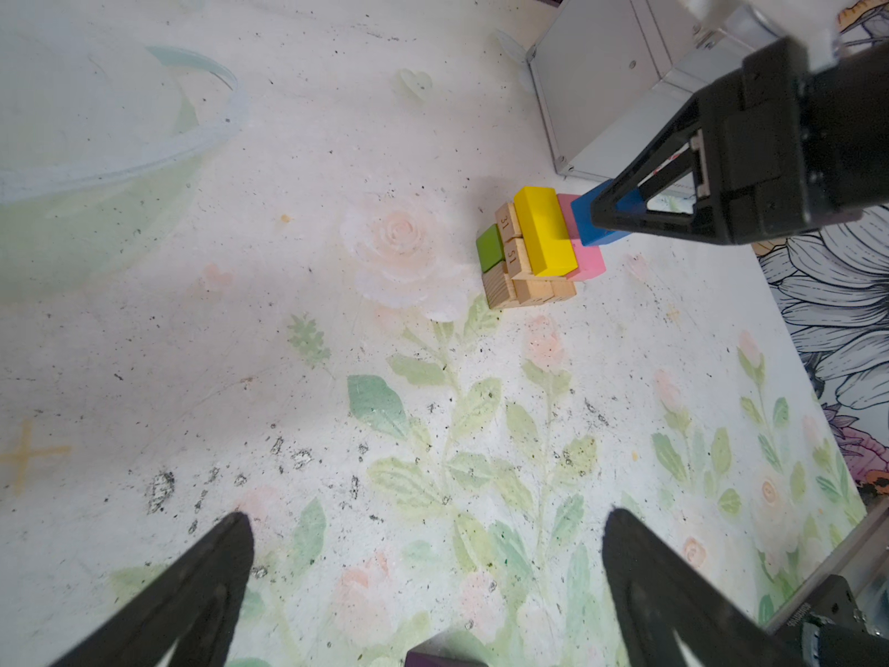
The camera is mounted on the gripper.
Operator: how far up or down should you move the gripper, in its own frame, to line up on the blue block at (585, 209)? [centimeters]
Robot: 3.9 centimeters up
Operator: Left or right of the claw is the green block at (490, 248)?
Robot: right
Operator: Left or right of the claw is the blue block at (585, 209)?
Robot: right
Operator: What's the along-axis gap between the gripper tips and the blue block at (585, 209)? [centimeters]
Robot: about 18.2 centimeters
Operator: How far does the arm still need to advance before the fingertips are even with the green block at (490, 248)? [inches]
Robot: about 9.6 inches
